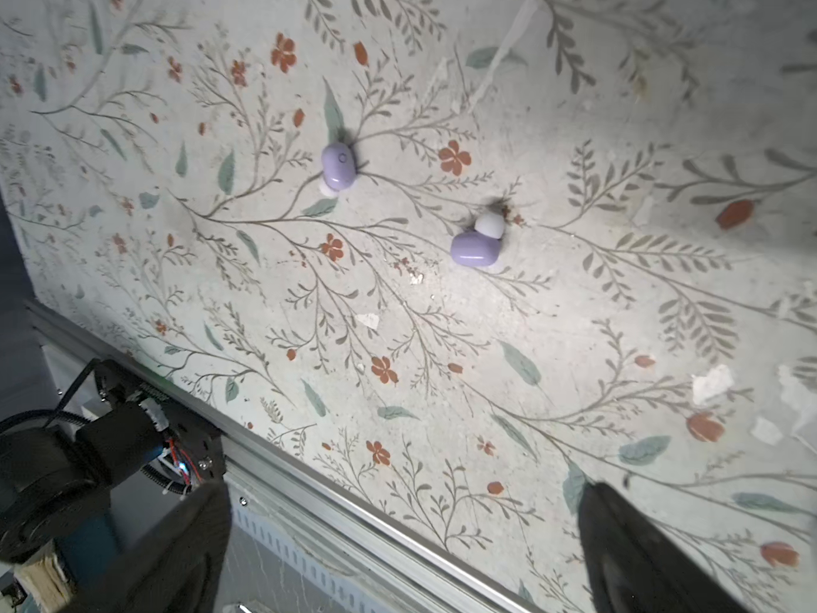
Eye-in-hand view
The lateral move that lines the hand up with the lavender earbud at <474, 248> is 27 millimetres to the right.
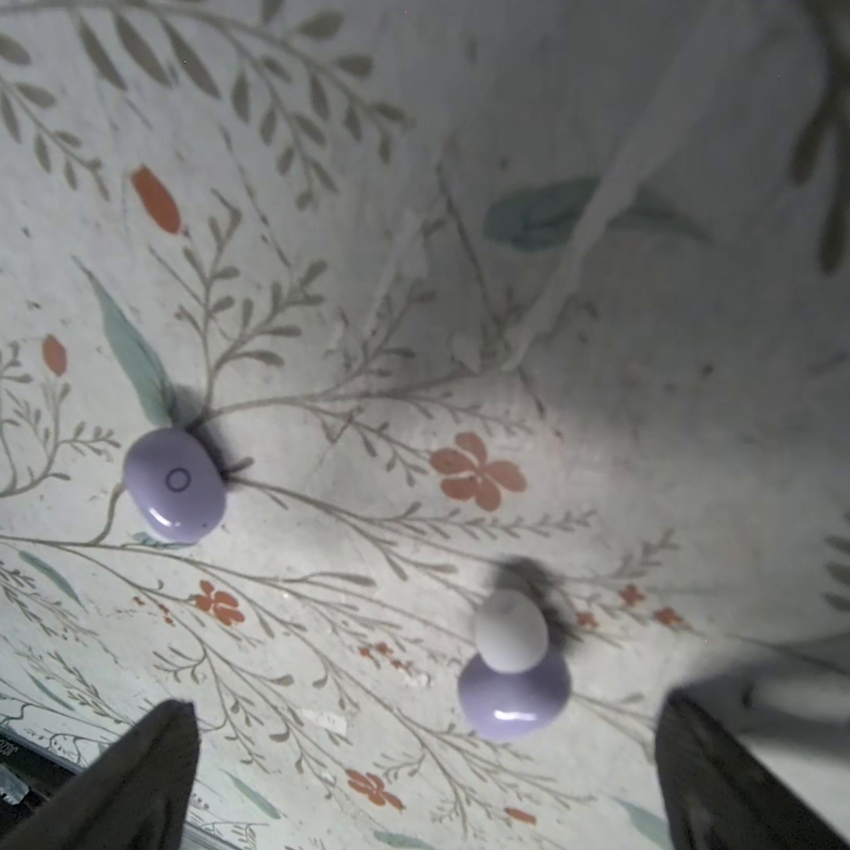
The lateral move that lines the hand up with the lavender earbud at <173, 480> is 48 millimetres to the left.
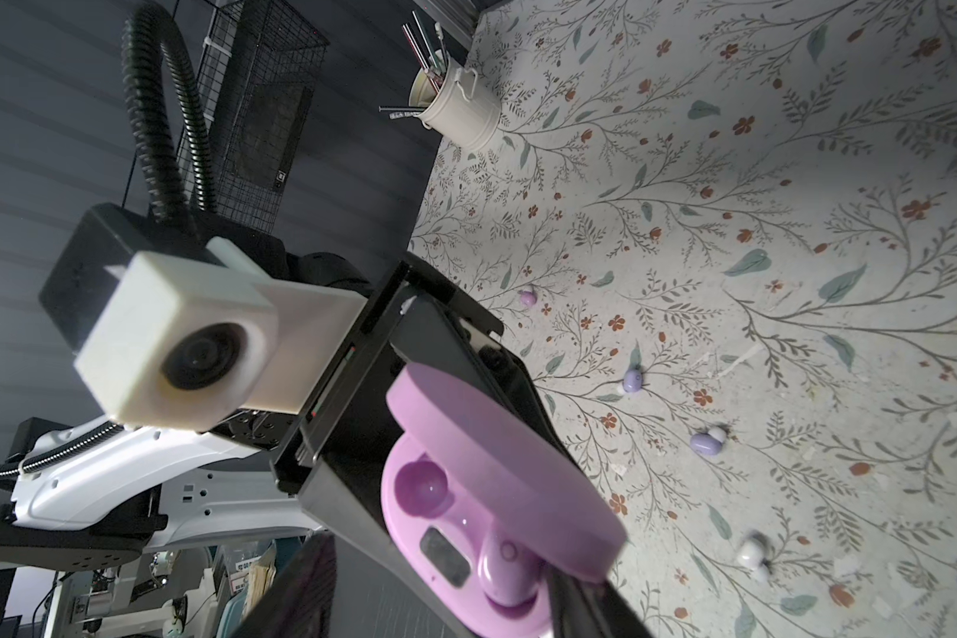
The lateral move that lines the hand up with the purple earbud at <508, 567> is 13 millimetres to the right.
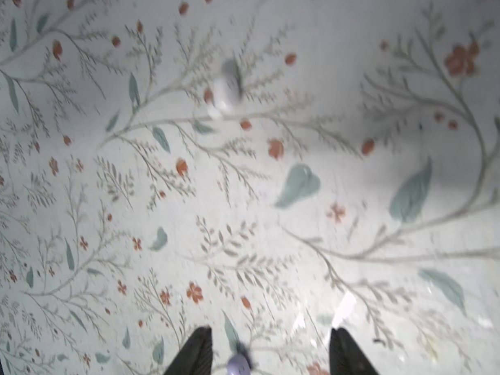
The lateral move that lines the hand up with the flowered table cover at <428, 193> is 74 millimetres to the right.
